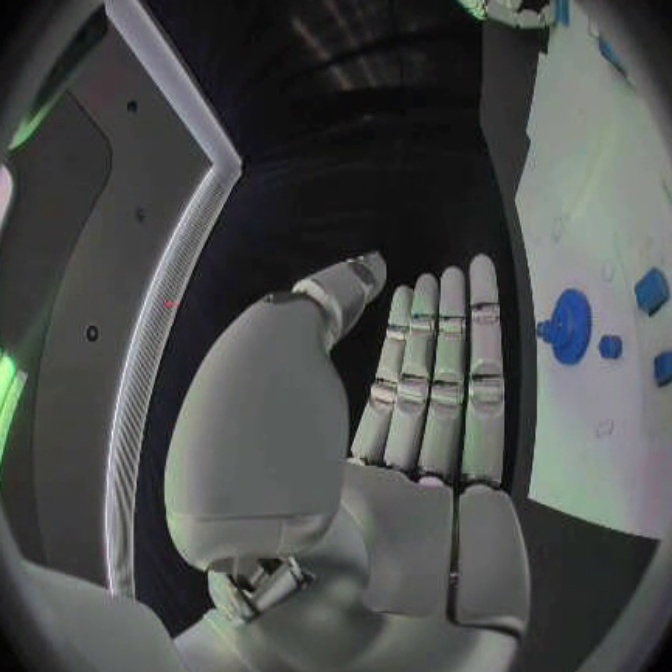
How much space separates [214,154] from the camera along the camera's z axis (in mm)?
1192

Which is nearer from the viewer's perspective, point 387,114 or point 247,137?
point 387,114

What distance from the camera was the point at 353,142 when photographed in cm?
88.1

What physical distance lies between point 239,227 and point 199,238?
440mm

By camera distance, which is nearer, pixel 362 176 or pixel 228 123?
pixel 362 176

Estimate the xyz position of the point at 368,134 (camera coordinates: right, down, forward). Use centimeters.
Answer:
(15.5, -80.3, 85.5)

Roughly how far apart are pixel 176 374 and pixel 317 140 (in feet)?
4.39

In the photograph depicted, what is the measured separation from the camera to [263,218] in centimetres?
99.3

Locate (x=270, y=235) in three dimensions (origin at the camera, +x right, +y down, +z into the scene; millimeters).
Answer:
(-307, -380, 920)

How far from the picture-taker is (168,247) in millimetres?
1107

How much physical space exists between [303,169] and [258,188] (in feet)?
1.10

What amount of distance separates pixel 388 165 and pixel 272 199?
0.62 meters

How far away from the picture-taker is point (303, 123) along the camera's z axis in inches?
39.98

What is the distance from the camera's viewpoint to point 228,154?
1.25 meters

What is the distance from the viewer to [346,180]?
32.05 inches

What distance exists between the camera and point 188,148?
3.545ft

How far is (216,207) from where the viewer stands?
1283 mm

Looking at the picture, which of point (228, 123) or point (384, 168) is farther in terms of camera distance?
point (228, 123)

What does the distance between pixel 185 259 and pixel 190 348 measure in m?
0.57

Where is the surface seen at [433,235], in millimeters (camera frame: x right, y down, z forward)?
(303, -254, 585)

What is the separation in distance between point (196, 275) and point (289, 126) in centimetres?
95.7
